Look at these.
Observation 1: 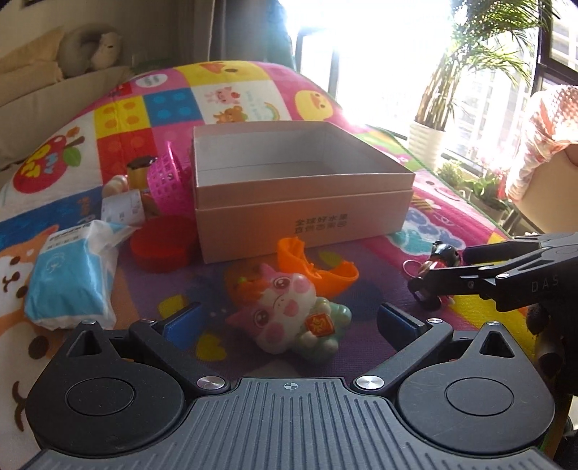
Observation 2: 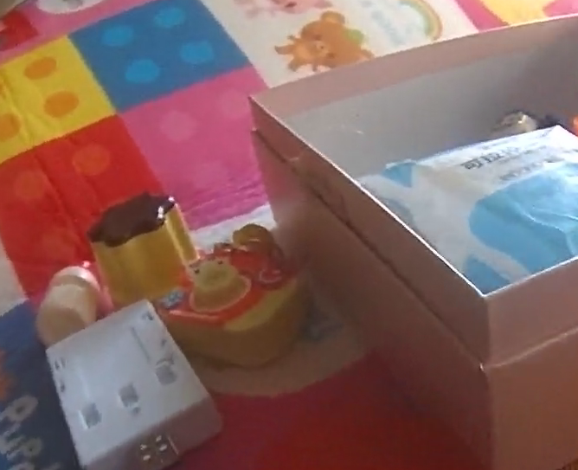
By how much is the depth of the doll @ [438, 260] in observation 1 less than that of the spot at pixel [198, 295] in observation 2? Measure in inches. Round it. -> 2 inches
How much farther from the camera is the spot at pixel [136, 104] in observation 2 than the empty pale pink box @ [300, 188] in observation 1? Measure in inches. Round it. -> 8 inches
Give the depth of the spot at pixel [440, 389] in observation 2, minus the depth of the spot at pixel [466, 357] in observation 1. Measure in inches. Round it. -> 4 inches
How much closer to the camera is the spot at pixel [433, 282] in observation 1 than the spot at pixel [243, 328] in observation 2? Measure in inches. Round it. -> 2 inches
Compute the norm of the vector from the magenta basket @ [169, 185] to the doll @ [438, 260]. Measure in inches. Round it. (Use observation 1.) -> about 9 inches
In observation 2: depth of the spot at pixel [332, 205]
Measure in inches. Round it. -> about 8 inches
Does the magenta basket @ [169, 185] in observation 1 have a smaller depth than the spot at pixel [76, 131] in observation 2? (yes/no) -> yes
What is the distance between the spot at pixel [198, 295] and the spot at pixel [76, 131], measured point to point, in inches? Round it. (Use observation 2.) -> about 8 inches
